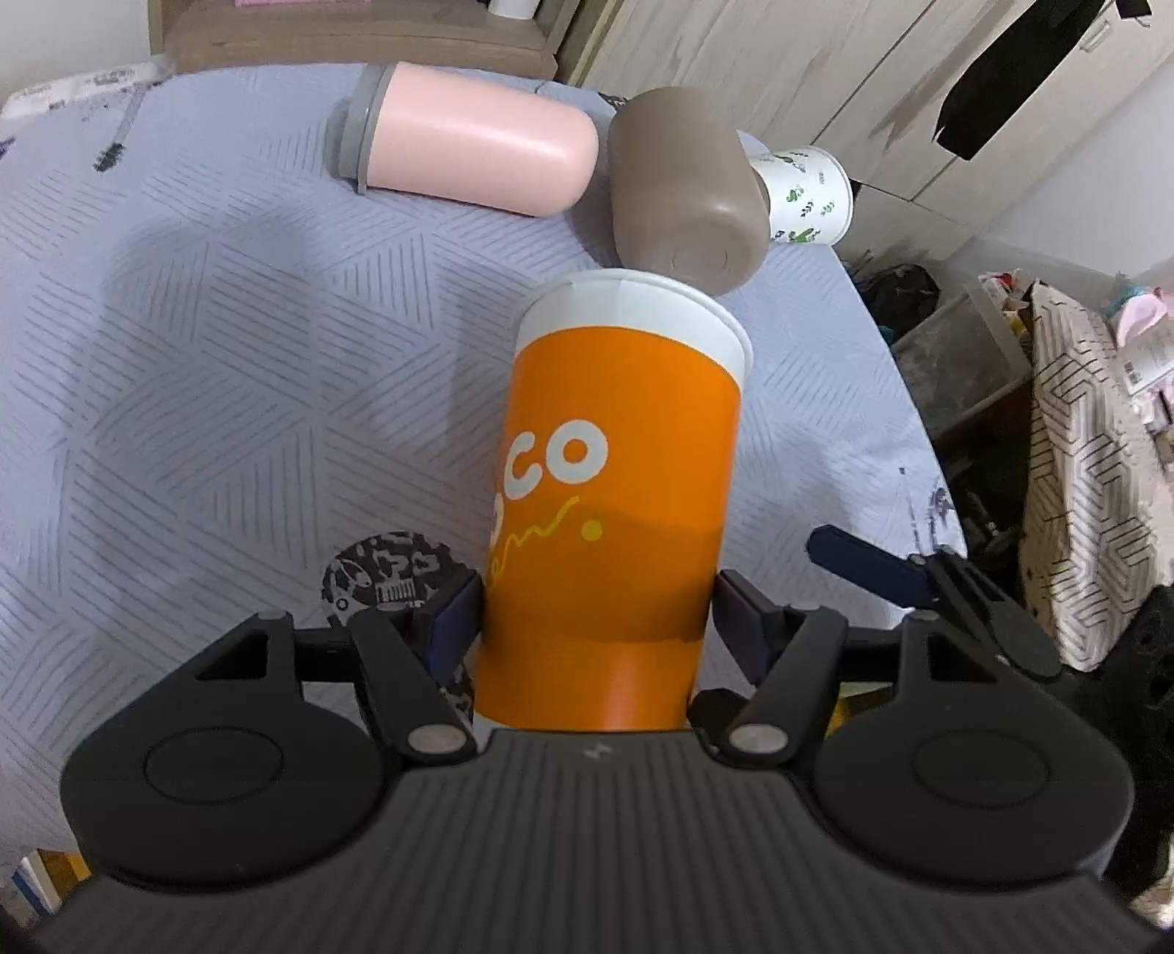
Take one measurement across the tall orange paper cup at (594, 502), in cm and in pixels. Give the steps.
Physical size ≈ 6.1 cm
Endpoints: (495, 487), (725, 522)
Size in the image = √((725 − 495)² + (522 − 487)²) = 233 px
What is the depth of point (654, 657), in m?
0.123
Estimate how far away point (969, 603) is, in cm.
17.9
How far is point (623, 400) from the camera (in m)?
0.132
